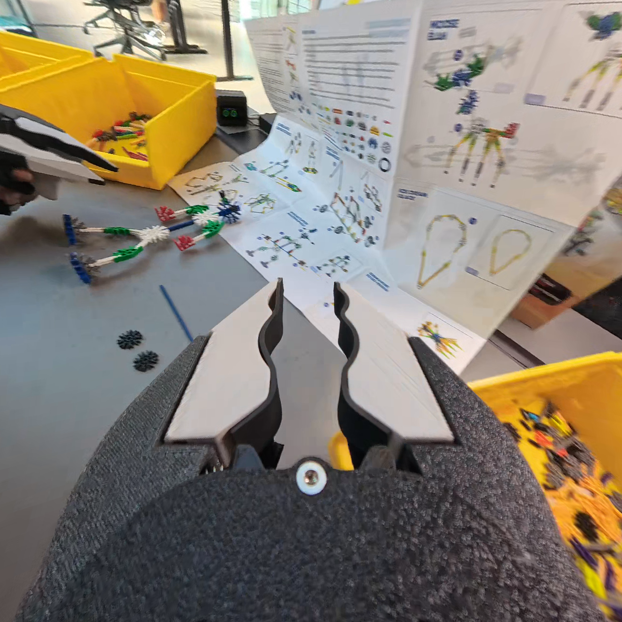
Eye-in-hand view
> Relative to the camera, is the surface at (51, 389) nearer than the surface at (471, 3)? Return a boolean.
false
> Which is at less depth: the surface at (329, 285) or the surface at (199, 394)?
the surface at (199, 394)
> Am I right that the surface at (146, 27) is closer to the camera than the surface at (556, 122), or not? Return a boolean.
false
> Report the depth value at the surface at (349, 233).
43.9 centimetres
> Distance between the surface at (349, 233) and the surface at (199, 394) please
40.8 centimetres
